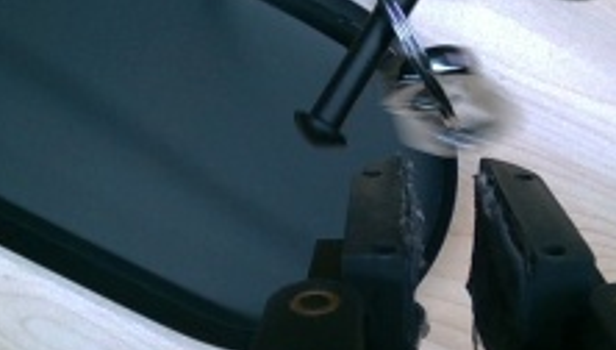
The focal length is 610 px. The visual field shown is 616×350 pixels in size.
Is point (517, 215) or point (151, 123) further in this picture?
point (151, 123)

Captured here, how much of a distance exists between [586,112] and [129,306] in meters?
0.230

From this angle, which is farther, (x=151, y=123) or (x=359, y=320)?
(x=151, y=123)

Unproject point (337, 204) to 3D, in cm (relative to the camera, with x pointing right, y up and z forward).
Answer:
(1.4, -1.3, 27.7)

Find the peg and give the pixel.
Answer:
(375, 29)

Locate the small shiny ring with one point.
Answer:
[434,87]

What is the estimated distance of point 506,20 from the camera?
0.277m

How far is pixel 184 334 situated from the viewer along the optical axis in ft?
0.921

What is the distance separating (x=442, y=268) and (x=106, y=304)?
0.502 feet

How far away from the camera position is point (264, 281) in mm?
279

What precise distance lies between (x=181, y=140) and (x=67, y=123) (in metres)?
0.050

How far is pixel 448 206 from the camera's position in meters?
0.269

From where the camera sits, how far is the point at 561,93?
0.901ft

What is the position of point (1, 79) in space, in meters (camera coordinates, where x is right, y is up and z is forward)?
(-0.134, 0.042, 0.288)

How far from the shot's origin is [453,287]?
10.83 inches

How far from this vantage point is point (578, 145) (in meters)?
0.273

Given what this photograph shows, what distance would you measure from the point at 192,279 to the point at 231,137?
0.066m

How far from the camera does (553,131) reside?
0.900ft

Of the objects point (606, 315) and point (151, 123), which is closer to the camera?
point (606, 315)
